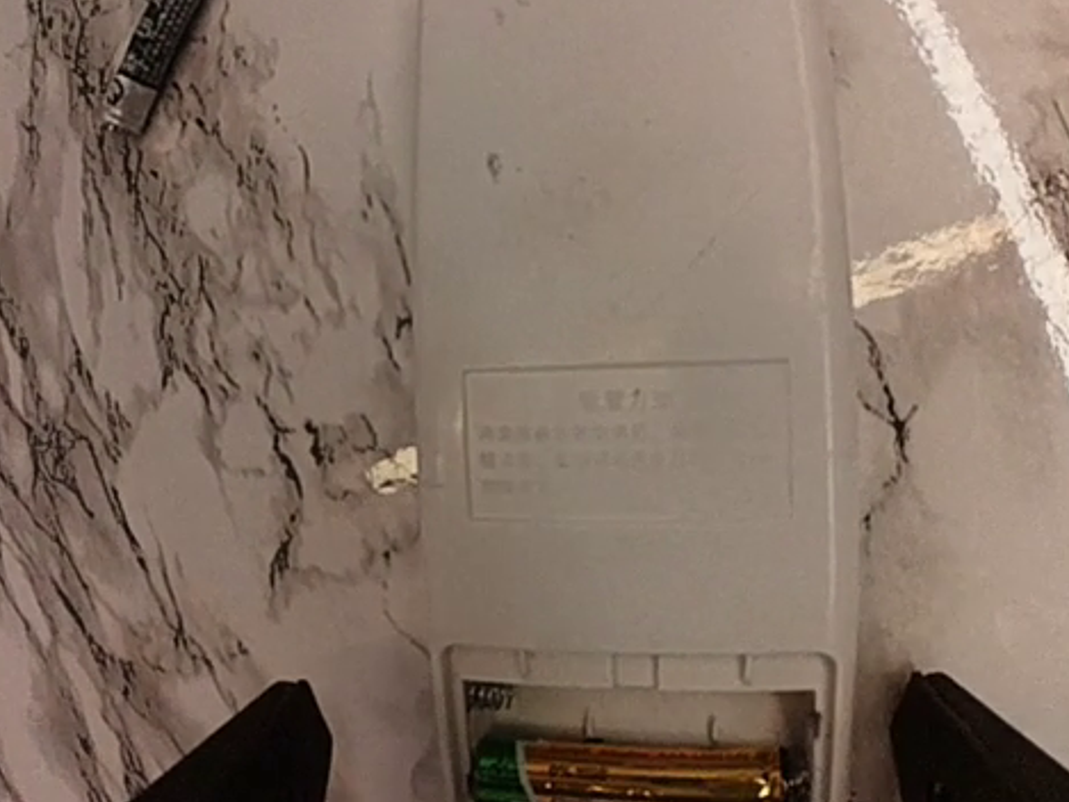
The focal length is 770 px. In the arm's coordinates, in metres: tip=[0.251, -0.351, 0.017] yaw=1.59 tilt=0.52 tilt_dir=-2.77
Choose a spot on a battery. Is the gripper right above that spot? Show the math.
Battery: at (580, 780)
Going straight down, the gripper lands at: (610, 730)
Error right in the image ≈ -0.004 m
Error up in the image ≈ -0.007 m
Image right, in the arm's axes = (cos(yaw), sin(yaw)) = (cos(1.59), sin(1.59)) = (-0.019, 1.000)
Image up, in the arm's axes = (-sin(yaw), cos(yaw)) = (-1.000, -0.019)
Move = error right × image right + error up × image up = -0.004 × (-0.019, 1.000) + (-0.007) × (-1.000, -0.019) = (0.007, -0.004) m
Target = tip + move = (0.251, -0.351) + (0.007, -0.004) = (0.258, -0.355) m
Length of the move = √(0.007² + (-0.004)²) = 0.008 m
Lined up (within 0.02 m)? 0.008 < 0.02, so yes
